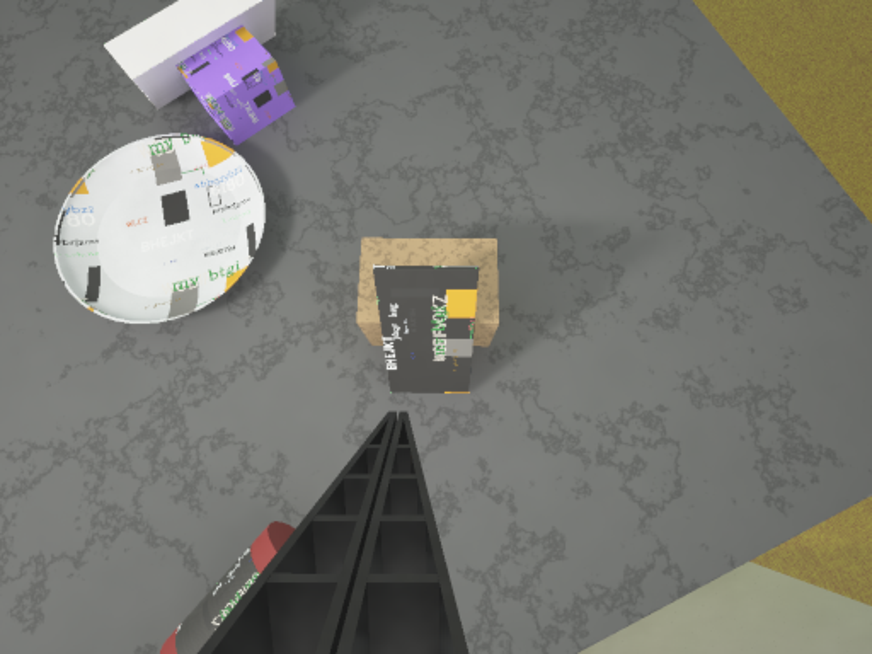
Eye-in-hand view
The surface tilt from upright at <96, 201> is 68°.
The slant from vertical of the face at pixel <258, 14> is 31°.
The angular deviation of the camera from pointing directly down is 15°.
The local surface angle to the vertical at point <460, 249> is 90°.
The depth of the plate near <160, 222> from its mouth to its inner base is 13 mm.
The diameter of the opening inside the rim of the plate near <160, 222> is 177 mm.
